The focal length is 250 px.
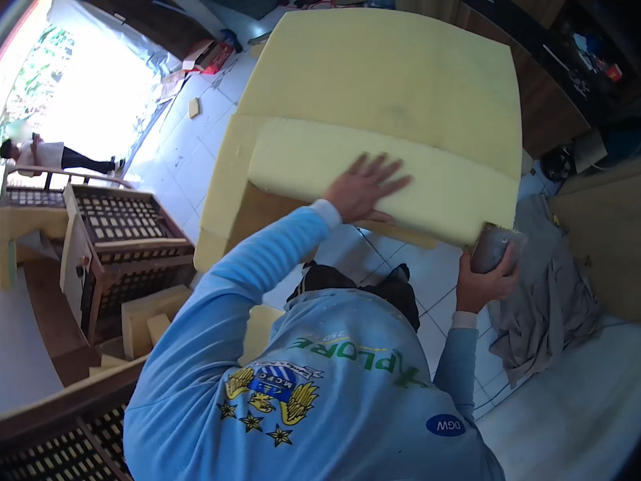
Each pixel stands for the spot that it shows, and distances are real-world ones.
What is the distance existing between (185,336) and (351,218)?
365 millimetres

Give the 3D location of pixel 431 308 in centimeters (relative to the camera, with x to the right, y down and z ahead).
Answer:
(65.2, 38.9, 130.6)

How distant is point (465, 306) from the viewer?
0.430 metres

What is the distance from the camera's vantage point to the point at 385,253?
1375 millimetres

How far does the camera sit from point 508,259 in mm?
384

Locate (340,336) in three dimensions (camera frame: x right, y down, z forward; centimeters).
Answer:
(2.6, 12.0, 29.0)

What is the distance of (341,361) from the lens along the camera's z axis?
234 millimetres

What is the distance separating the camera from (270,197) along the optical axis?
748mm

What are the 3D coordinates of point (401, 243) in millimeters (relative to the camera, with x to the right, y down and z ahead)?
(460, 18, 1355)

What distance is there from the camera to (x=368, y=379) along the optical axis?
0.727 ft

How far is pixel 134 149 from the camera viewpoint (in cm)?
206.6

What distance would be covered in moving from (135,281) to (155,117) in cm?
179.4

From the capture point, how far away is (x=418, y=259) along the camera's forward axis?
1.342m

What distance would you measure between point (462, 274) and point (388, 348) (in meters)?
0.273

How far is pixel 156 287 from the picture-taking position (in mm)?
1646
